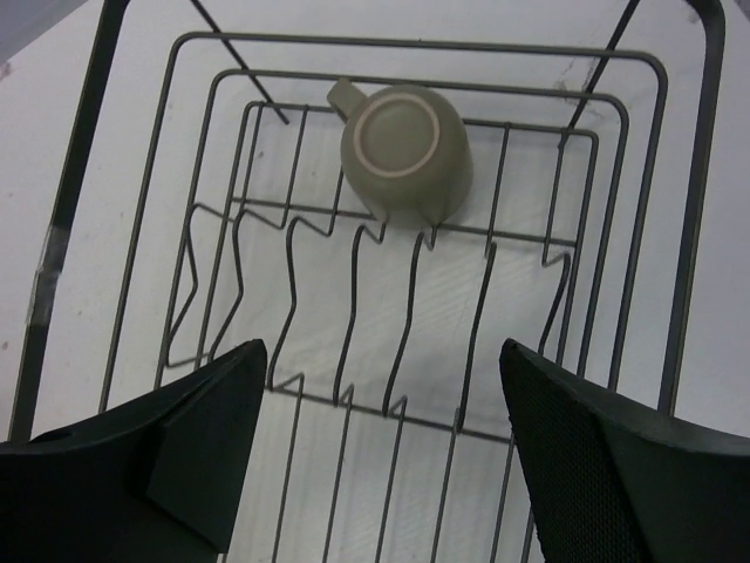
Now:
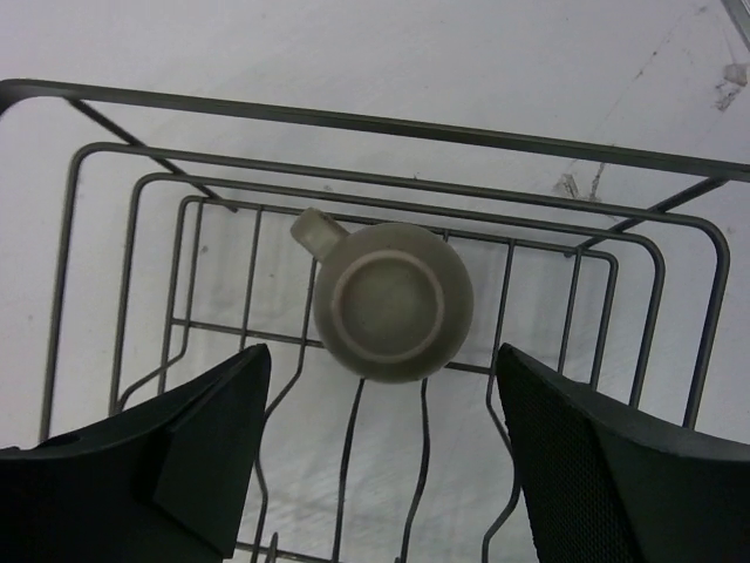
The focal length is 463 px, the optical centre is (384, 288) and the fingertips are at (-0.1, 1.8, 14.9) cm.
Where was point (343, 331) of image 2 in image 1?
[362, 157]
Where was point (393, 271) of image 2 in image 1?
[402, 107]
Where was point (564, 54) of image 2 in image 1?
out of view
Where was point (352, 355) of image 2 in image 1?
[369, 179]
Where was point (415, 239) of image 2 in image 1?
[420, 89]
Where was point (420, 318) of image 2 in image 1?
[421, 142]
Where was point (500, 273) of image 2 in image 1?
[498, 153]
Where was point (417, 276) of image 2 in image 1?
[420, 111]
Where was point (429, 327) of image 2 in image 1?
[428, 147]
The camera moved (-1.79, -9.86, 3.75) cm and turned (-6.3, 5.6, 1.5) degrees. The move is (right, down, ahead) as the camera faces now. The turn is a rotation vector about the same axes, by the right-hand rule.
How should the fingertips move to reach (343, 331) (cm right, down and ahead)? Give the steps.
Match in image 1: (362, 157)
Lens distortion: small
Without the rotation = (362, 157) rotated by (6.3, -5.6, -1.5) degrees = (310, 100)
Disparity in y = 100 − 331 = -231 px
Pixels from centre = 100 − 288 = -188 px
Depth = (focal length × move down − pixels from centre × move ahead) ÷ disparity = (463 × (-9.86) − (-188) × 3.75) ÷ (-231) = (-4565.18 − (-705)) ÷ (-231) = -3860.18 ÷ (-231) = 16.7 cm
Right of the camera = (x − centre x) × depth ÷ focal length = (343 − 384) × 16.7 ÷ 463 = -1.5 cm
Down from the camera = (y − centre y) × depth ÷ focal length = (331 − 288) × 16.7 ÷ 463 = 1.6 cm
Offset = (right, down, depth) − fingertips = (-1.5, 1.6, 16.7) − (-0.1, 1.8, 14.9) = (-1.4, -0.2, 1.8) cm
Would the fingertips close on that exact spot? maybe
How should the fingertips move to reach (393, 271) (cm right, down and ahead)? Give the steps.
Match in image 1: (402, 107)
Lens distortion: small
Without the rotation = (402, 107) rotated by (6.3, -5.6, -1.5) degrees = (351, 45)
Disparity in y = 45 − 271 = -226 px
Pixels from centre = 45 − 288 = -243 px
Depth = (focal length × move down − pixels from centre × move ahead) ÷ disparity = (463 × (-9.86) − (-243) × 3.75) ÷ (-226) = (-4565.18 − (-911.25)) ÷ (-226) = -3653.93 ÷ (-226) = 16.2 cm
Right of the camera = (x − centre x) × depth ÷ focal length = (393 − 384) × 16.2 ÷ 463 = 0.3 cm
Down from the camera = (y − centre y) × depth ÷ focal length = (271 − 288) × 16.2 ÷ 463 = -0.6 cm
Offset = (right, down, depth) − fingertips = (0.3, -0.6, 16.2) − (-0.1, 1.8, 14.9) = (0.4, -2.4, 1.3) cm
Would the fingertips close on that exact spot? no
